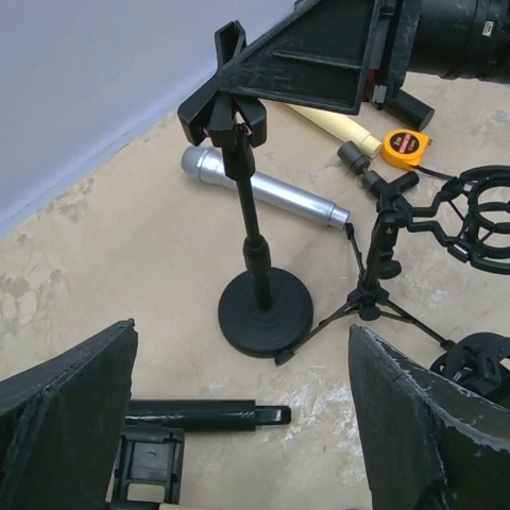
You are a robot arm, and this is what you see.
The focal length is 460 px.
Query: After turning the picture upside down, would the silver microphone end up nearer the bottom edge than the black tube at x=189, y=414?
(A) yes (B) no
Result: A
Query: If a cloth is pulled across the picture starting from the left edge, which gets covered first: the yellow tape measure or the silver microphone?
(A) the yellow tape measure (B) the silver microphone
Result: B
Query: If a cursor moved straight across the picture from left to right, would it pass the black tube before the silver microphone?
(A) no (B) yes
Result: B
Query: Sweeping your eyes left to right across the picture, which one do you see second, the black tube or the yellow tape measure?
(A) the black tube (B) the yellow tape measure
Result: B
